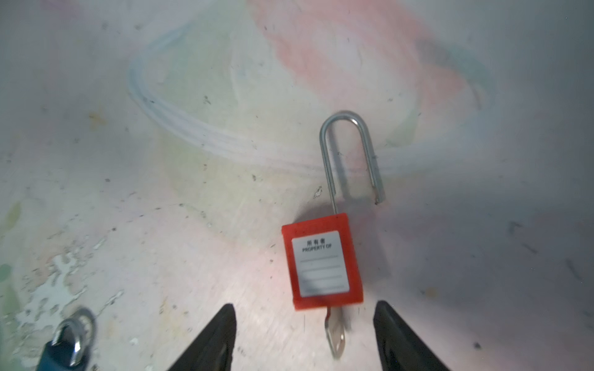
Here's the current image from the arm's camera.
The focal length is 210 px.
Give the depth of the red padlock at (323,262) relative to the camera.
Depth: 4.6 inches.
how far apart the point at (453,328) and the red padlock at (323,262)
3.1 inches
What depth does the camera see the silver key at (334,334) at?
About 4.8 inches.
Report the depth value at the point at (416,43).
Roughly 5.2 inches.
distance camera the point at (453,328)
It's about 4.6 inches away.
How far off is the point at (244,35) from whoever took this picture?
The camera is 6.3 inches from the point at (244,35).
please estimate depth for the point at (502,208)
The point at (502,208) sits about 4.5 inches away.
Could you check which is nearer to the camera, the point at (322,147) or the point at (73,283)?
The point at (322,147) is nearer the lens.
